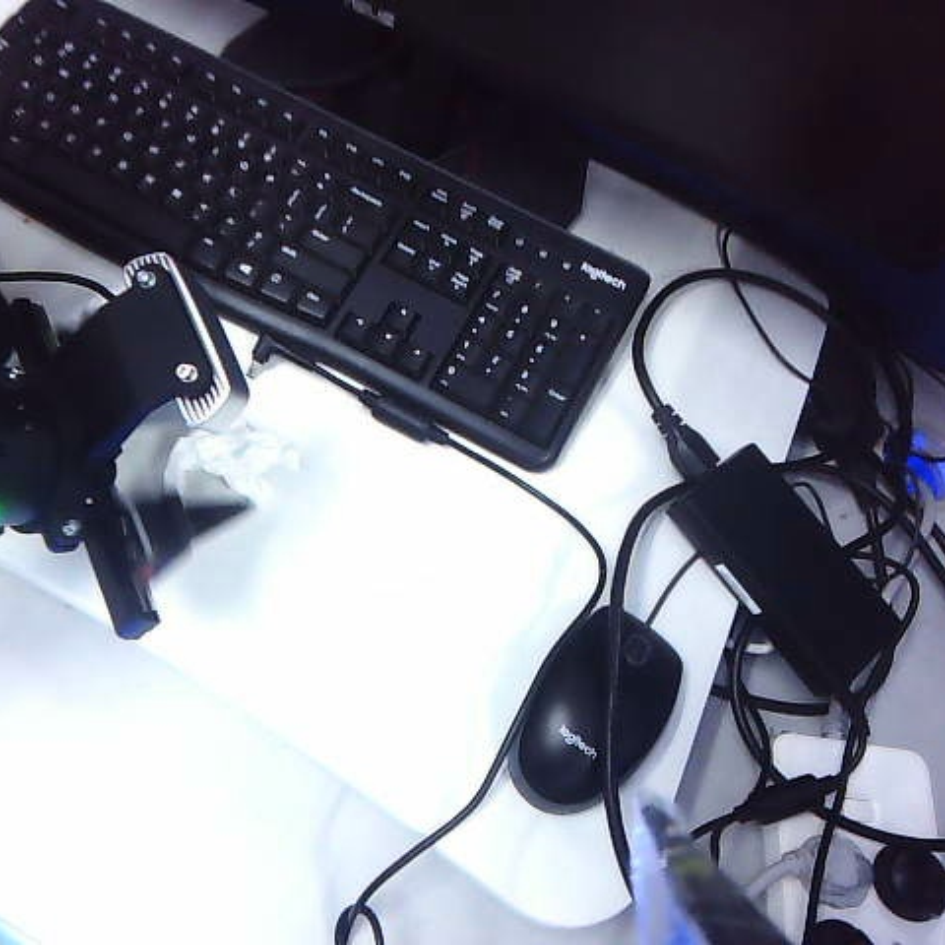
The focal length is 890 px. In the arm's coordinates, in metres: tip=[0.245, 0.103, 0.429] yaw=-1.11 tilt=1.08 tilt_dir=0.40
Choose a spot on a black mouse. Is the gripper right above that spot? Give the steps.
Black mouse: pixel (554, 762)
Spot straight below the gripper: below the image
Offset right in the image: about 0.123 m
Offset up in the image: about 0.079 m
Image right, in the arm's axes = (cos(yaw), sin(yaw)) = (cos(-1.11), sin(-1.11)) = (0.445, -0.896)
Image up, in the arm's axes = (-sin(yaw), cos(yaw)) = (0.896, 0.445)
Move = offset right * image right + offset up * image up = 0.123 * (0.445, -0.896) + 0.079 * (0.896, 0.445) = (0.126, -0.075) m
Goal = tip + move = (0.245, 0.103) + (0.126, -0.075) = (0.371, 0.028) m
Length of the move = sqrt(0.126^2 + (-0.075)^2) = 0.147 m
Lined up (within 0.02 m)? 0.147 >= 0.02, so no
